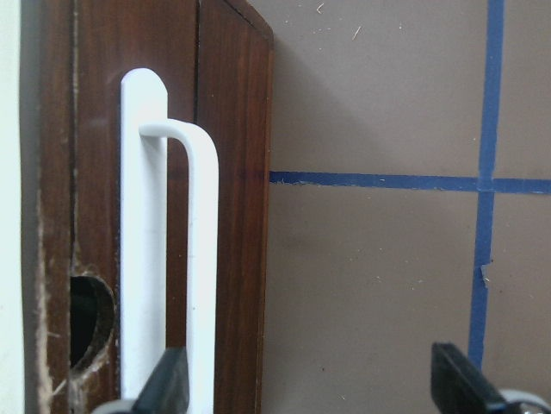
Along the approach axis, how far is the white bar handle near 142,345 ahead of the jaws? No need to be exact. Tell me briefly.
0.01 m ahead.
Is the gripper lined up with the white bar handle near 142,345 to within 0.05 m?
nope
